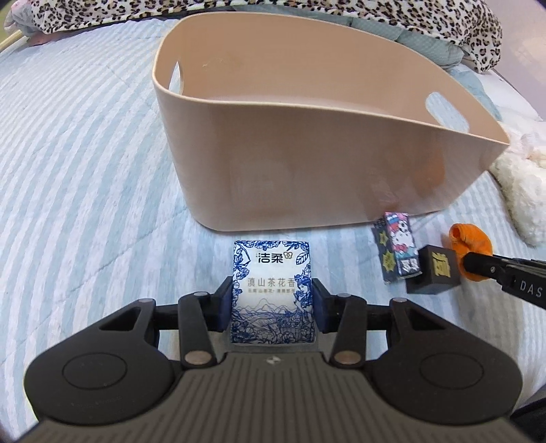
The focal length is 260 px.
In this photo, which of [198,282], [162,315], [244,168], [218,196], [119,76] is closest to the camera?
[162,315]

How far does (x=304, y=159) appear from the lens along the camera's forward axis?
0.118 meters

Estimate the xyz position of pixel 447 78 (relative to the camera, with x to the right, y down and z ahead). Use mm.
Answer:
(207, -171, 215)

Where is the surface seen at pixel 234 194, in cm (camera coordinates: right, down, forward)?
(-2.2, -1.5, 13.9)

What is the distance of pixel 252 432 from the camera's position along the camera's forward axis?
0.120 feet

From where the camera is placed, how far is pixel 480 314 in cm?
18.1

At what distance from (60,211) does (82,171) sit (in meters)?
0.045

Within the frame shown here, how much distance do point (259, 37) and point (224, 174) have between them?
0.642 feet

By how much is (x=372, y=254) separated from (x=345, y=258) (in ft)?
0.084

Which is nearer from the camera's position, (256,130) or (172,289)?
(256,130)

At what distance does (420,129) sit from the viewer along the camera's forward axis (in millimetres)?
107

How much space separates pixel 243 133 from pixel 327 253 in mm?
121

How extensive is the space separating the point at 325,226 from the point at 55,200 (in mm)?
239

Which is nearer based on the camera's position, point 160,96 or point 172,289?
point 160,96

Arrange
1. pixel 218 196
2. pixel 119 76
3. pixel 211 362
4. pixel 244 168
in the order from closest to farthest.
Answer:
pixel 211 362 < pixel 244 168 < pixel 218 196 < pixel 119 76

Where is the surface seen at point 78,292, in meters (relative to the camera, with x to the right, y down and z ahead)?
(-0.138, 0.050, 0.136)

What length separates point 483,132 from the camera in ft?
0.607

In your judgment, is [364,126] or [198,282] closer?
[364,126]

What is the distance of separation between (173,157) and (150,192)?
0.077m

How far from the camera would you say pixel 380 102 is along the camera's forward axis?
0.306 m

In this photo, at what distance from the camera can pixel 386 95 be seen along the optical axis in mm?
296

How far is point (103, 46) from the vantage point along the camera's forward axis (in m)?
0.327

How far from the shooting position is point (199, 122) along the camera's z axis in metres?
0.094
